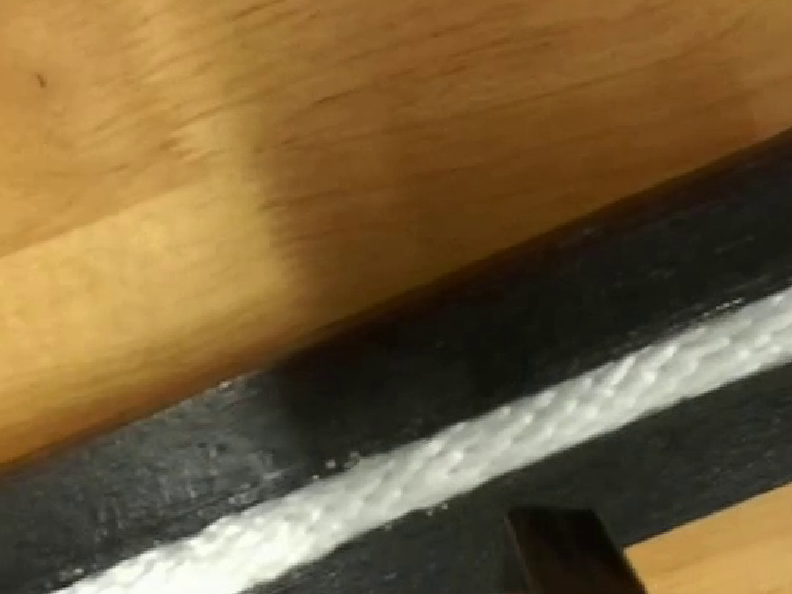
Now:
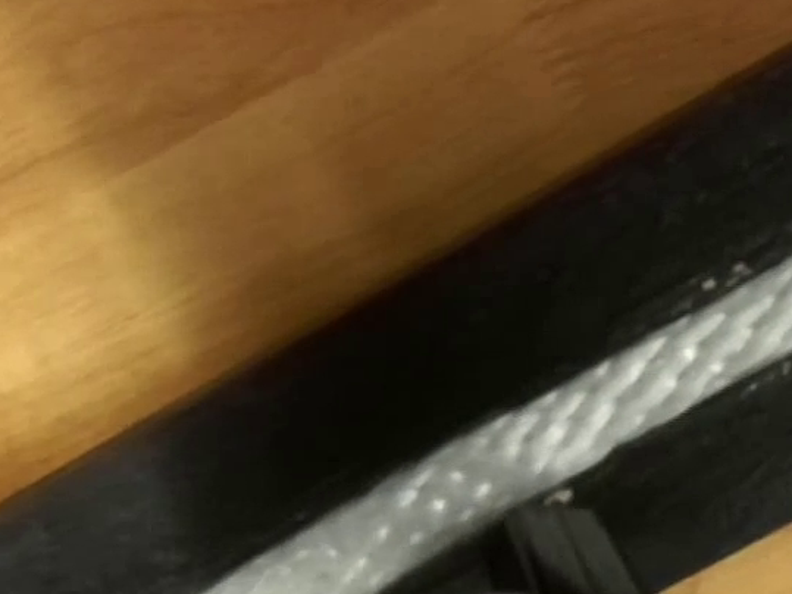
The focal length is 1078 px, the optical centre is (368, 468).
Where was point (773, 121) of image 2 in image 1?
[385, 351]
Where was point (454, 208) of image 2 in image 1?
[199, 343]
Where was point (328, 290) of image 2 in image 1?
[93, 395]
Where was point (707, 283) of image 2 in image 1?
[332, 460]
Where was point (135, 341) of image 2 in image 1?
out of view
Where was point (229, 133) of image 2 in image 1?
[18, 265]
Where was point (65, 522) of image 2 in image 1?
out of view
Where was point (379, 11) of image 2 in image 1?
[146, 186]
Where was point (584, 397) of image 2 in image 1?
[235, 532]
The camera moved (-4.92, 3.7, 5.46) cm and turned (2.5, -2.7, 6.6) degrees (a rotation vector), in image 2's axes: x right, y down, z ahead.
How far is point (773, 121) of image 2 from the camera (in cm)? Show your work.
In image 1: (385, 351)
Lens distortion: small
Corrected for the turn = (385, 351) rotated by (-2.5, 2.7, -6.6) degrees = (425, 394)
Disparity in x = 425 - 773 = -348 px
Pixels from centre = 425 - 368 = 57 px
Depth = (focal length * move right - pixels from centre * move ahead) / disparity = (1078 * (-4.92) - 57 * 5.46) / (-348) = (-5303.76 - 311.22) / (-348) = -5614.98 / (-348) = 16.1 cm
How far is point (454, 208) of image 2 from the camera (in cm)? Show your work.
In image 1: (199, 343)
Lens distortion: small
Corrected for the turn = (199, 343) rotated by (-2.5, 2.7, -6.6) degrees = (241, 408)
Disparity in x = 241 - 454 = -213 px
Pixels from centre = 241 - 368 = -127 px
Depth = (focal length * move right - pixels from centre * move ahead) / disparity = (1078 * (-4.92) - (-127) * 5.46) / (-213) = (-5303.76 - (-693.42)) / (-213) = -4610.34 / (-213) = 21.6 cm
